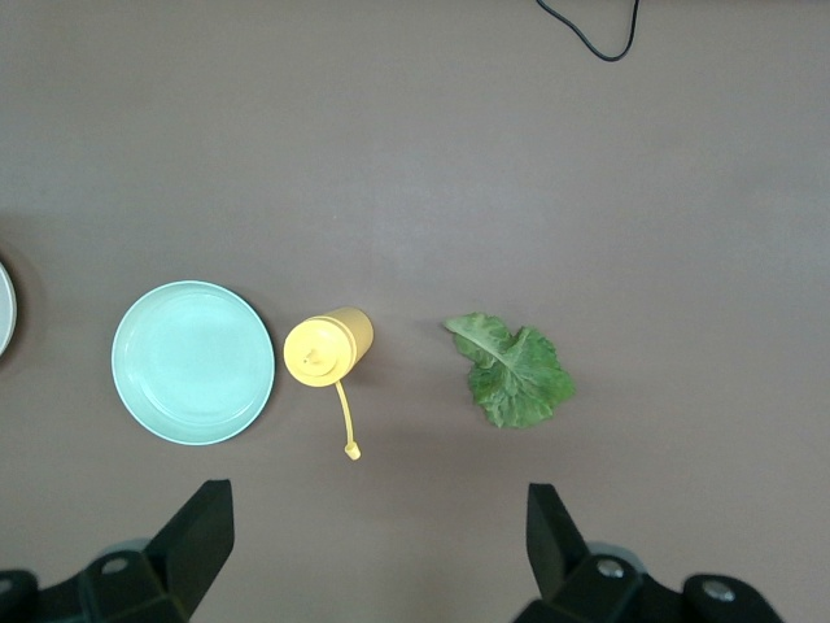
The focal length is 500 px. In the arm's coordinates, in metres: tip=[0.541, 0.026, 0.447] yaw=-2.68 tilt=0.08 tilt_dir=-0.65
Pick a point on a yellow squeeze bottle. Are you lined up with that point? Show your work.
Yellow squeeze bottle: pixel (324, 347)
Spot straight below the gripper: (420, 347)
Gap right in the picture ≈ -0.080 m
Gap up in the picture ≈ 0.020 m
Picture right, in the arm's axes = (cos(yaw), sin(yaw)) = (cos(-2.68), sin(-2.68)) = (-0.895, -0.445)
Picture up, in the arm's axes = (-sin(yaw), cos(yaw)) = (0.445, -0.895)
Move = gap right × picture right + gap up × picture up = -0.080 × (-0.895, -0.445) + 0.020 × (0.445, -0.895) = (0.081, 0.018) m
Target = tip + move = (0.541, 0.026) + (0.081, 0.018) = (0.622, 0.044) m
Distance to move = √(0.081² + 0.018²) = 0.083 m
Lined up (within 0.02 m)? 0.083 ≥ 0.02, so no
